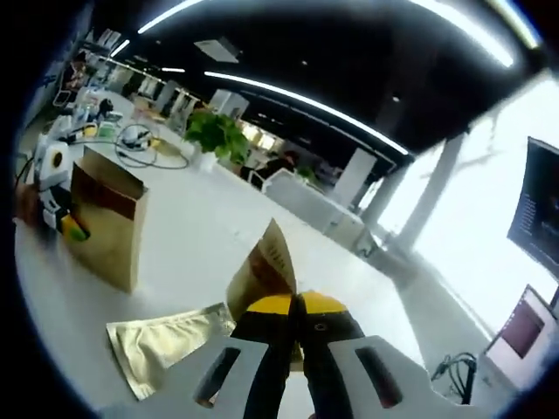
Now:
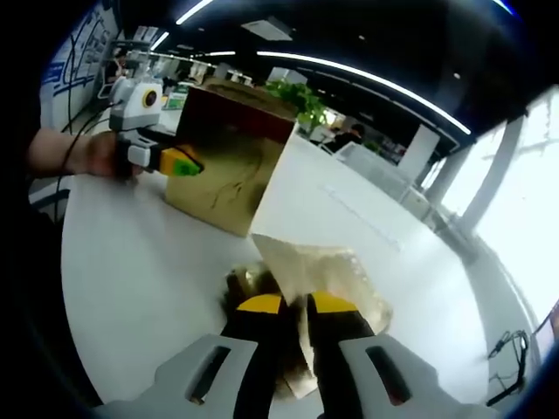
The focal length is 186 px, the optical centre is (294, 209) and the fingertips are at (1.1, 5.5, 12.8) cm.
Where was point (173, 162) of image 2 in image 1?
[69, 229]
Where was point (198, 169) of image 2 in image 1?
[85, 237]
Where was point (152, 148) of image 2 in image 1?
[56, 214]
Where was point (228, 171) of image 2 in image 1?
[105, 239]
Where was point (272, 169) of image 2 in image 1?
[131, 241]
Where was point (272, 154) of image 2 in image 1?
[128, 228]
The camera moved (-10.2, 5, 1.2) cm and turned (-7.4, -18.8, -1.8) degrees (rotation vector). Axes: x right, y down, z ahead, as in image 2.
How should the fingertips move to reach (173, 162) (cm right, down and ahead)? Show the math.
In image 1: (69, 229)
Lens distortion: too large to triangulate
Depth ~ 16.4 cm
Right of the camera ~ -13.0 cm
Down from the camera ~ -5.1 cm
From the fingertips = (right, down, depth) - fingertips = (-13.0, -5.1, 16.4) - (1.1, 5.5, 12.8) = (-14.1, -10.6, 3.6) cm
Between the fingers? no
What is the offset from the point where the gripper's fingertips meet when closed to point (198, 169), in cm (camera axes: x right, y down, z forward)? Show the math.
In image 1: (85, 237)
Lens distortion: too large to triangulate
Depth ~ 18.1 cm
Right of the camera ~ -10.5 cm
Down from the camera ~ -4.4 cm
From the fingertips = (right, down, depth) - fingertips = (-10.5, -4.4, 18.1) - (1.1, 5.5, 12.8) = (-11.6, -9.9, 5.3) cm
Between the fingers? no
